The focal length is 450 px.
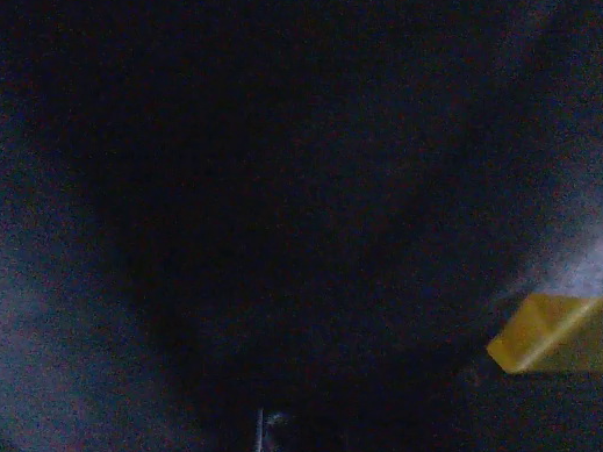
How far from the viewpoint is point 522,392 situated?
3.3 cm

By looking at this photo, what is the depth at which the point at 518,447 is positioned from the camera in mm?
32

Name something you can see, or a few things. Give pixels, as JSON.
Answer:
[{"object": "container", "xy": [590, 336]}]

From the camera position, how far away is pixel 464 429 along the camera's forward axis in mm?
43

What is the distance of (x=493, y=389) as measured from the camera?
0.119 feet

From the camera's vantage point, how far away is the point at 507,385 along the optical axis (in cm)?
3.4

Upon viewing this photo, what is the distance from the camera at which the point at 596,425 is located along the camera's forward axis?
0.031m

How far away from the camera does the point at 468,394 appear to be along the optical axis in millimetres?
42

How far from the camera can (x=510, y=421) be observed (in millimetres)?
33
